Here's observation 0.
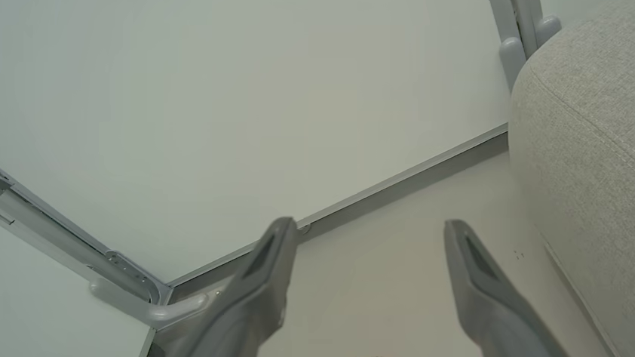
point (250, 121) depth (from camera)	72 centimetres
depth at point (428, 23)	61 centimetres
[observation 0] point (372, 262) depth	74 centimetres
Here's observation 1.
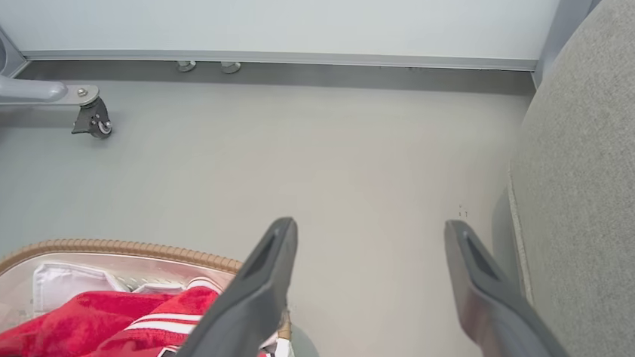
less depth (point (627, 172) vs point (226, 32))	point (627, 172)
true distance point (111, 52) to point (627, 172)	78 centimetres
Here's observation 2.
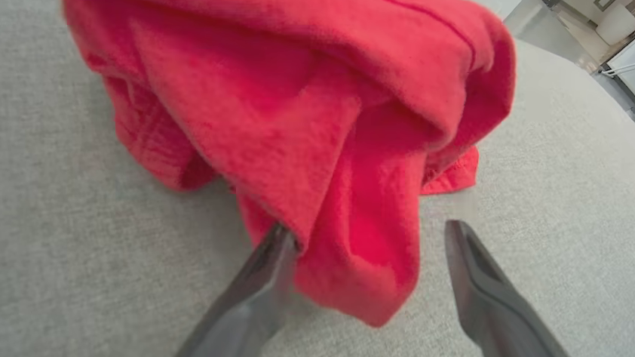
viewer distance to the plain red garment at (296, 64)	10 centimetres
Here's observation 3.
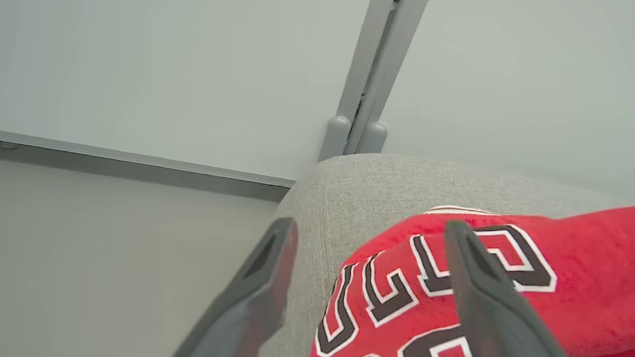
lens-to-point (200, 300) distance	58 centimetres
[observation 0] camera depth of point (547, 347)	6 centimetres
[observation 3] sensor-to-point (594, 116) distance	65 centimetres
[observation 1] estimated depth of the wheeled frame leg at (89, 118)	64 centimetres
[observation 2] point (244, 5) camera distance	9 centimetres
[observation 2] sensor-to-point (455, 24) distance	10 centimetres
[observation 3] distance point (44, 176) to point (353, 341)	72 centimetres
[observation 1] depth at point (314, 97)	68 centimetres
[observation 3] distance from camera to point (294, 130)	66 centimetres
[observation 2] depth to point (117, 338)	11 centimetres
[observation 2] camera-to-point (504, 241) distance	22 centimetres
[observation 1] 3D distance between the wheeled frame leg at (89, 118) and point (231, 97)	23 centimetres
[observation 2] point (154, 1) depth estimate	9 centimetres
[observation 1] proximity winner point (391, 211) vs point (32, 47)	point (391, 211)
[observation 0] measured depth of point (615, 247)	24 centimetres
